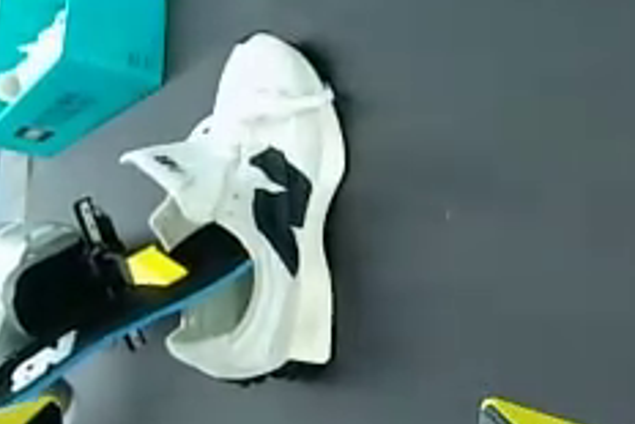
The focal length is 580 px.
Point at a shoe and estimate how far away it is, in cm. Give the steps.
Location: (255, 170)
Edge pixels: (155, 231), (339, 188)
Span in pixels = √((339 − 155)² + (231 − 188)²) = 189 px
Real span ≈ 15.0 cm
Distance = focal length × real span / span in pixels = 580 × 15.0 / 189 = 46.0 cm
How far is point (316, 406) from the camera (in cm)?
45.2
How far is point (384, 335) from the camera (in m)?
0.413
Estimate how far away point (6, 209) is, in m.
1.117
